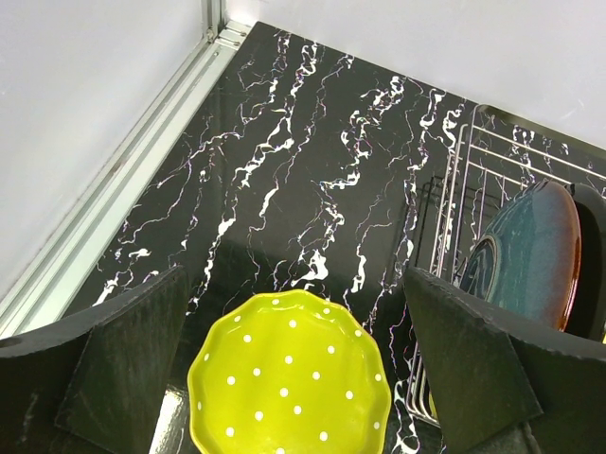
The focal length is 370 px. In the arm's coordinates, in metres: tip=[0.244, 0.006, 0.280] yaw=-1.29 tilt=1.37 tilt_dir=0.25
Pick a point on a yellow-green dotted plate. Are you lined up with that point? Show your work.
Yellow-green dotted plate: pixel (287, 375)
Spot straight below the gripper: (258, 367)
Offset right in the image ≈ 0.028 m
Offset up in the image ≈ -0.006 m
Image right, in the arm's axes = (cos(yaw), sin(yaw)) = (cos(-1.29), sin(-1.29)) = (0.277, -0.961)
Image up, in the arm's axes = (-sin(yaw), cos(yaw)) = (0.961, 0.277)
Move = offset right · image right + offset up · image up = 0.028 · (0.277, -0.961) + (-0.006) · (0.961, 0.277) = (0.002, -0.029) m
Target = tip + move = (0.244, 0.006) + (0.002, -0.029) = (0.246, -0.023) m
Distance to move = √(0.002² + (-0.029)²) = 0.029 m
Lined up (within 0.02 m)? 0.029 ≥ 0.02, so no
